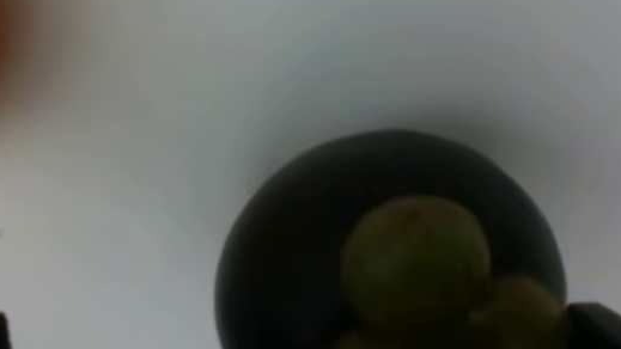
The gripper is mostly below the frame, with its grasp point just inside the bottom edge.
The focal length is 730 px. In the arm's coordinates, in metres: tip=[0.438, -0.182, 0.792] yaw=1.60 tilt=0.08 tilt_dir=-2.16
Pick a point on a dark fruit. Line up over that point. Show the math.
Dark fruit: at (396, 291)
Going straight down, the gripper lands at: (281, 314)
Error right in the image ≈ 0.017 m
Error up in the image ≈ 0.011 m
Image right, in the arm's axes = (cos(yaw), sin(yaw)) = (cos(1.60), sin(1.60)) = (-0.029, 1.000)
Image up, in the arm's axes = (-sin(yaw), cos(yaw)) = (-1.000, -0.029)
Move = error right × image right + error up × image up = 0.017 × (-0.029, 1.000) + 0.011 × (-1.000, -0.029) = (-0.011, 0.017) m
Target = tip + move = (0.438, -0.182) + (-0.011, 0.017) = (0.427, -0.165) m
Distance to move = √((-0.011)² + 0.017²) = 0.02025 m
Lined up before the move (within 0.02 m)? 0.02025 ≥ 0.02, so no
